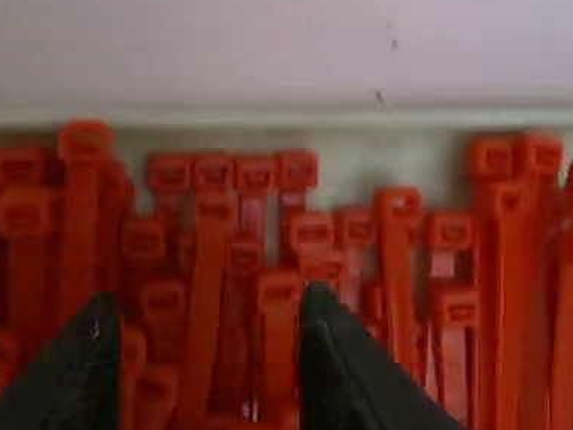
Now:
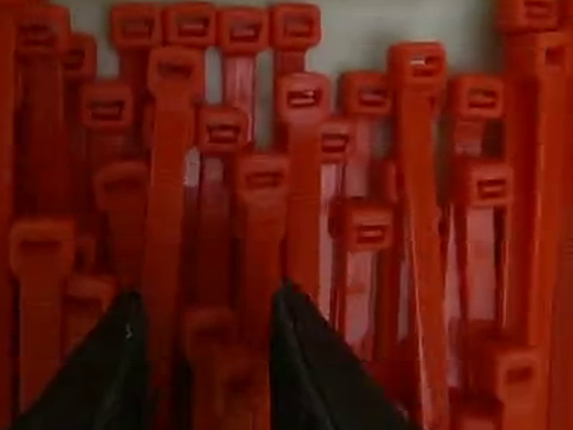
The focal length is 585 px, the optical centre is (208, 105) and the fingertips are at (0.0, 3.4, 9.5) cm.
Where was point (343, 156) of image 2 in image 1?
[337, 280]
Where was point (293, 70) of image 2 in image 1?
[298, 209]
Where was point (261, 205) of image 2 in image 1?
[276, 314]
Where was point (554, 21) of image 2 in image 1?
[510, 171]
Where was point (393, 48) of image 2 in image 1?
[377, 191]
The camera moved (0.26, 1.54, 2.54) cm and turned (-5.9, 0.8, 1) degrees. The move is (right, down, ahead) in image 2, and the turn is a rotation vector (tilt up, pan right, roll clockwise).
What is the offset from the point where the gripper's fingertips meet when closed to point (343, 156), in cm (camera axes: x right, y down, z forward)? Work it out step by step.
In image 1: (337, 280)
Lens distortion: small
Corrected for the turn = (337, 280) rotated by (5.9, -0.8, -1) degrees = (328, 214)
Parallax in y = 214 - 156 = 58 px
Pixels from centre = 214 - 105 = 109 px
Depth = (focal length * move down - pixels from centre * move ahead) / parallax = (585 * 1.54 - 109 * 2.54) / 58 = (900.9 - 276.86) / 58 = 624.04 / 58 = 10.8 cm
Right of the camera = (x - centre x) * depth / focal length = (343 - 208) * 10.8 / 585 = 2.5 cm
Down from the camera = (y - centre y) * depth / focal length = (156 - 105) * 10.8 / 585 = 0.9 cm
From the fingertips = (right, down, depth) - fingertips = (2.5, 0.9, 10.8) - (0.0, 3.4, 9.5) = (2.5, -2.5, 1.3) cm
Between the fingers? no
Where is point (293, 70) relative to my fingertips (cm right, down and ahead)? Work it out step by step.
In image 1: (298, 209)
Lens distortion: small
Corrected for the turn = (298, 209) rotated by (5.9, -0.8, -1) degrees = (290, 146)
Parallax in y = 146 - 70 = 76 px
Pixels from centre = 146 - 105 = 41 px
Depth = (focal length * move down - pixels from centre * move ahead) / parallax = (585 * 1.54 - 41 * 2.54) / 76 = (900.9 - 104.14) / 76 = 796.76 / 76 = 10.5 cm
Right of the camera = (x - centre x) * depth / focal length = (293 - 208) * 10.5 / 585 = 1.5 cm
Down from the camera = (y - centre y) * depth / focal length = (70 - 105) * 10.5 / 585 = -0.6 cm
From the fingertips = (right, down, depth) - fingertips = (1.5, -0.6, 10.5) - (0.0, 3.4, 9.5) = (1.5, -4.0, 1.0) cm
Between the fingers? no
